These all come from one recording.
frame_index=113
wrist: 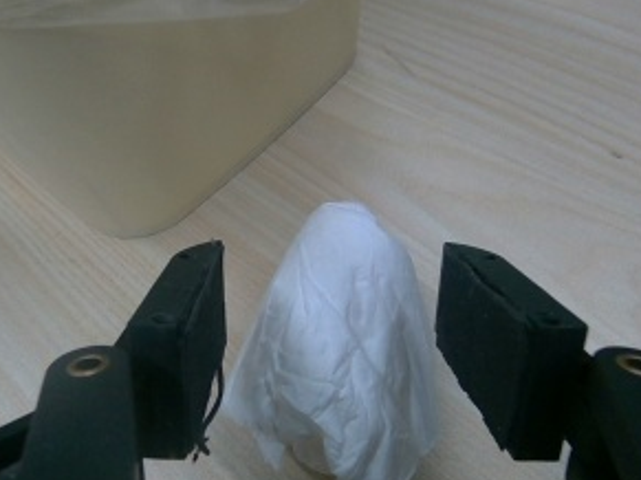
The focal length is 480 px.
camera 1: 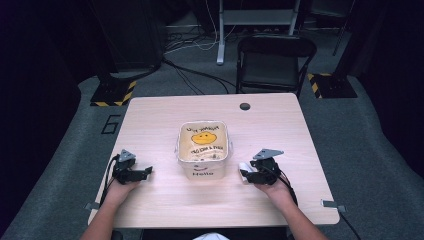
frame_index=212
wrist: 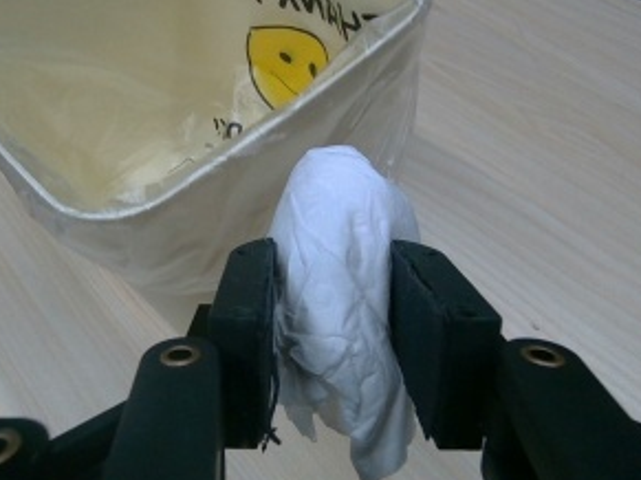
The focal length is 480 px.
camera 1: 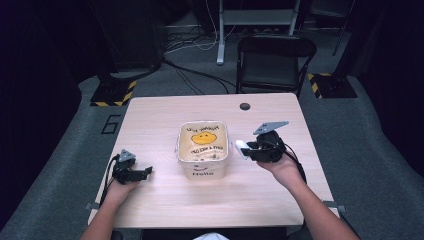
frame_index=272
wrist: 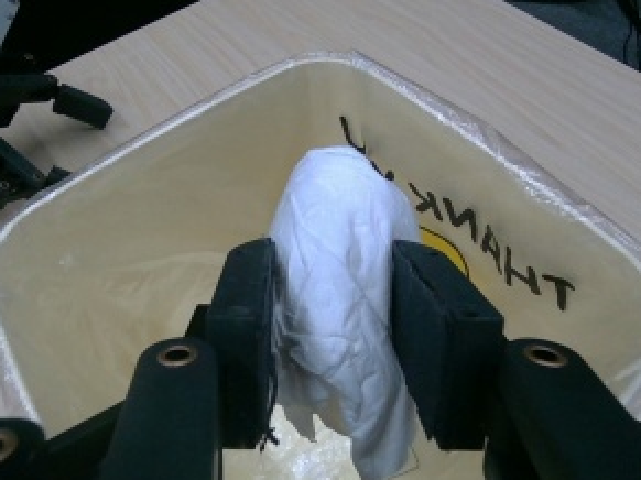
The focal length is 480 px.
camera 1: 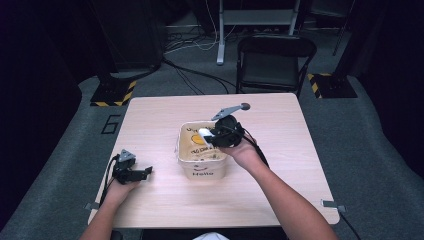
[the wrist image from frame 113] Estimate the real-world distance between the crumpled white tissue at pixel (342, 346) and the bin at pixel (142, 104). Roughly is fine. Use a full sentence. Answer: The segment joining the crumpled white tissue at pixel (342, 346) and the bin at pixel (142, 104) has a length of 8 cm.
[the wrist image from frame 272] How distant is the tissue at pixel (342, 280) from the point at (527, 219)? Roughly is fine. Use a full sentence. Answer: As the crow flies, the point at (527, 219) to the tissue at pixel (342, 280) is 9 cm.
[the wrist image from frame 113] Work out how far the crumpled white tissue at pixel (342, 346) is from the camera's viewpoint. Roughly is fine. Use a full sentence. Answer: The crumpled white tissue at pixel (342, 346) lies at roughly 11 cm from the camera.
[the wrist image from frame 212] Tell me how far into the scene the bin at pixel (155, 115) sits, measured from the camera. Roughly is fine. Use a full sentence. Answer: The bin at pixel (155, 115) lies at roughly 30 cm from the camera.
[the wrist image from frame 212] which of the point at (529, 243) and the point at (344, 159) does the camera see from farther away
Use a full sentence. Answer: Looking at the point at (529, 243) and the point at (344, 159), the one further back is the point at (529, 243).
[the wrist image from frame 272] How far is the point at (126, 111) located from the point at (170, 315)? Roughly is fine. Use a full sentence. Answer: The distance from the point at (126, 111) to the point at (170, 315) is 23 cm.
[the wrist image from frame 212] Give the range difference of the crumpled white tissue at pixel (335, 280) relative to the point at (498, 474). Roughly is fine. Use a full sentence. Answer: The extra depth of the crumpled white tissue at pixel (335, 280) over the point at (498, 474) is 2 cm.
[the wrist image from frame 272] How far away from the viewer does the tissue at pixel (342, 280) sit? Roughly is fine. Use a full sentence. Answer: From the lens, the tissue at pixel (342, 280) is about 9 cm away.
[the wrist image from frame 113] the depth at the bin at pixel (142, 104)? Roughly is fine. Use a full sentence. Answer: The depth of the bin at pixel (142, 104) is 12 cm.
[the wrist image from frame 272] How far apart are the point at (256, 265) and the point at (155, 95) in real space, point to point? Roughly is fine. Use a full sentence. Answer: Measured in 3D, the distance from the point at (256, 265) to the point at (155, 95) is 36 cm.
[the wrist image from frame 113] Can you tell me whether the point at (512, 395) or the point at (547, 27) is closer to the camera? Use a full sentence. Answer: Of the point at (512, 395) and the point at (547, 27), the one in front from the camera's view is the point at (512, 395).
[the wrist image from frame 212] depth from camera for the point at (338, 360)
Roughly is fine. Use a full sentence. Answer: Judging by eye, the point at (338, 360) is 9 cm from the camera.
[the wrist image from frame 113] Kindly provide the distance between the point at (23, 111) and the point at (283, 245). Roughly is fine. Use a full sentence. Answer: The distance from the point at (23, 111) to the point at (283, 245) is 9 cm.
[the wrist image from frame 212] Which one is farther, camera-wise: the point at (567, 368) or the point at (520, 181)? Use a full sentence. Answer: Looking at the point at (567, 368) and the point at (520, 181), the one further back is the point at (520, 181).
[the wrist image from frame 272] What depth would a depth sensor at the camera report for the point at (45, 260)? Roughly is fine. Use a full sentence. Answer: The point at (45, 260) is at a depth of 16 cm.
